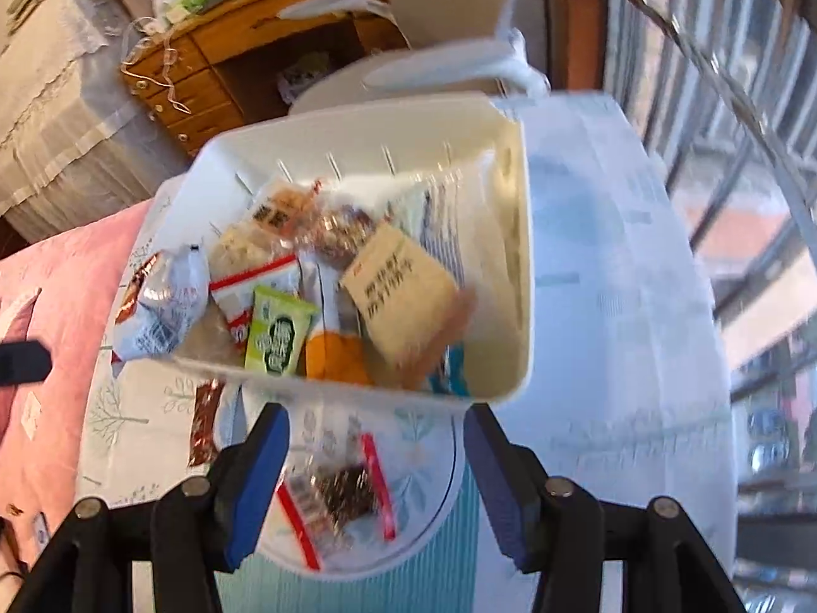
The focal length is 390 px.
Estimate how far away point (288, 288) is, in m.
0.296
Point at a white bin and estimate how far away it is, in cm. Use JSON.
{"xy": [422, 133], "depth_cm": 32.5}
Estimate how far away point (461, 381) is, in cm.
22.0
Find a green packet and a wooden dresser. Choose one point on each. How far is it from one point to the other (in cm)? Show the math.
Green packet: at (281, 318), depth ≈ 27.8 cm
Wooden dresser: at (232, 50), depth ≈ 95.4 cm
Offset across the image ≈ 90.8 cm
Depth offset = 95.4 − 27.8 = 67.6 cm
Total distance = √(offset across the image² + depth offset²) = √(90.8² + 67.6²) = 113.2 cm
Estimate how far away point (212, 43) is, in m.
0.916
